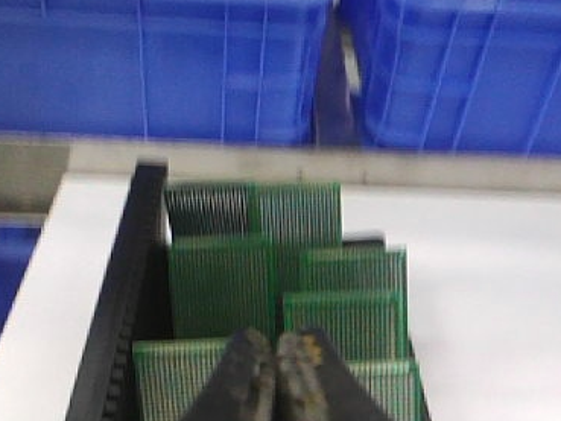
Question: depth from camera for the point at (x=393, y=55)
Measure in centimetres.
Answer: 59.2 cm

Question: How far away from the viewer does the point at (x=525, y=411) sit, in centimetres?
Answer: 46.1 cm

Question: Which is farther away in this picture, the point at (x=476, y=148) or the point at (x=175, y=371)?
Answer: the point at (x=476, y=148)

Question: Camera distance of the point at (x=240, y=402), in centimetres?
Answer: 9.8 cm

Question: I'd like the distance from the camera to the point at (x=101, y=336). Measure in centimetres.
Answer: 35.5 cm

